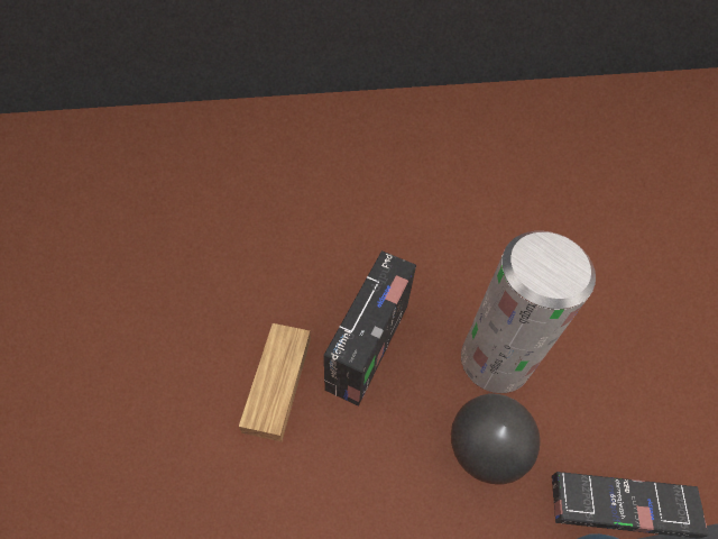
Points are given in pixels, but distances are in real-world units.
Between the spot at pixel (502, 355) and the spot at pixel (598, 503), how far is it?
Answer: ~113 mm
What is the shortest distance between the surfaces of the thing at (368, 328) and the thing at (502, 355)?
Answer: ~51 mm
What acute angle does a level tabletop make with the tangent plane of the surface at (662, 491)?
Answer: ~0°
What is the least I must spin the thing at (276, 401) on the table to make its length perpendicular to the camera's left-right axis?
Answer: ~8°
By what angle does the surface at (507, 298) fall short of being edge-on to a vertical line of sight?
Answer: ~0°
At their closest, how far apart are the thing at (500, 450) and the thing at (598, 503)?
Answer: ~20 mm
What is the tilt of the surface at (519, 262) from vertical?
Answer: ~90°
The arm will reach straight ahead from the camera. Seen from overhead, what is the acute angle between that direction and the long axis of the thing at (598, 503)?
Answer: ~88°
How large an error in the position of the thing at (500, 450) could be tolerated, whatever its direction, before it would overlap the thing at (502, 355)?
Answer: ~14 mm
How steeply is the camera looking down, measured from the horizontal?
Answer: ~57°
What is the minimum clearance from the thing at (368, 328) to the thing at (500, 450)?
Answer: ~64 mm
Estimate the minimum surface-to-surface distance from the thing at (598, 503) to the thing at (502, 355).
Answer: ~61 mm
